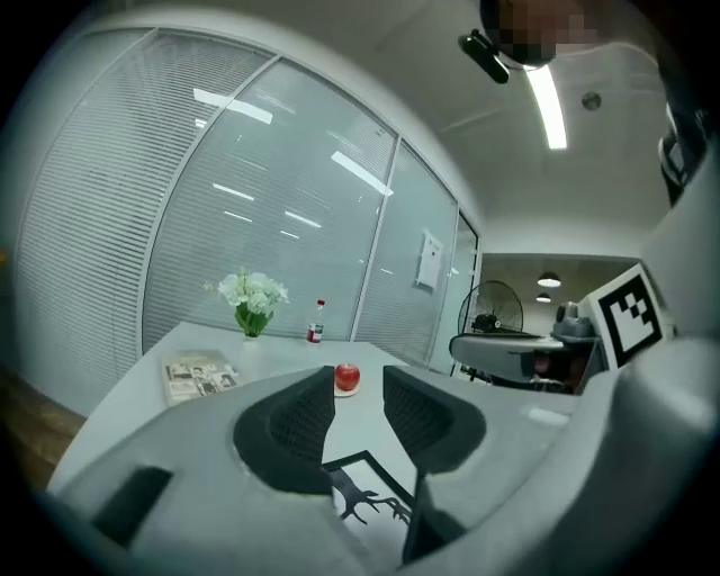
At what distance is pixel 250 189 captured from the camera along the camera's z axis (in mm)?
628

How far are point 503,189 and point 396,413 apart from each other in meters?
3.616

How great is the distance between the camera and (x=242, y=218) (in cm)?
63.1

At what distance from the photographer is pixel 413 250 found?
1.334 m

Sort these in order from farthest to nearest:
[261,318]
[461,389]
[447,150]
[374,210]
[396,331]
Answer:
1. [447,150]
2. [396,331]
3. [374,210]
4. [261,318]
5. [461,389]

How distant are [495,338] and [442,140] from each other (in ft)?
8.242

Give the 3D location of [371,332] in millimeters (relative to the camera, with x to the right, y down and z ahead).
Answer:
(75, 322, 1137)

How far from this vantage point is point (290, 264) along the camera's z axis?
0.788 meters

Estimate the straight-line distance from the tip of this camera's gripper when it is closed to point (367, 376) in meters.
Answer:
0.558

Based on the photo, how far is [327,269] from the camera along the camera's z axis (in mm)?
907

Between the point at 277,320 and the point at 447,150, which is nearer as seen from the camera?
the point at 277,320

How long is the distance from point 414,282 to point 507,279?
84.22 inches

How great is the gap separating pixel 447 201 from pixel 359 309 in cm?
155.4

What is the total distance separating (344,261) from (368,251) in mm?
184

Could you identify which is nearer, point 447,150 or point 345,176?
point 345,176

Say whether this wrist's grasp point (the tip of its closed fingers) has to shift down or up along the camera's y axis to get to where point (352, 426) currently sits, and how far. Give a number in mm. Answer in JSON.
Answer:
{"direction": "down", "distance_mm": 261}

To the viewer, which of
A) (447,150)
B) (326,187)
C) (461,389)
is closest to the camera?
(461,389)

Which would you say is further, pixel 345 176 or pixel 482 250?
pixel 482 250

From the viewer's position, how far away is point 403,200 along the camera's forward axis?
121.4cm

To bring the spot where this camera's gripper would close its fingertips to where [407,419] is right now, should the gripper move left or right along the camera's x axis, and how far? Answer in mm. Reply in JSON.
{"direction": "right", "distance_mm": 19}

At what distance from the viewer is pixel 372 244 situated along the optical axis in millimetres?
1069

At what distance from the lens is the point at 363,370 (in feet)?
2.087

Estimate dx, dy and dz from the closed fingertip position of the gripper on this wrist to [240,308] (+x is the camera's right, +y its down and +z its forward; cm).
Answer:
(-29.0, 0.1, 23.6)

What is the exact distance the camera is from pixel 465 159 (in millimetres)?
1893

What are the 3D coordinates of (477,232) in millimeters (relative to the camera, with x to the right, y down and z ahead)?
(1794, -822, 2250)

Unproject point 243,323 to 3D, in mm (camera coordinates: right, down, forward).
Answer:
(-279, 90, 353)

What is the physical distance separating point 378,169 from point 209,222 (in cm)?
105.4
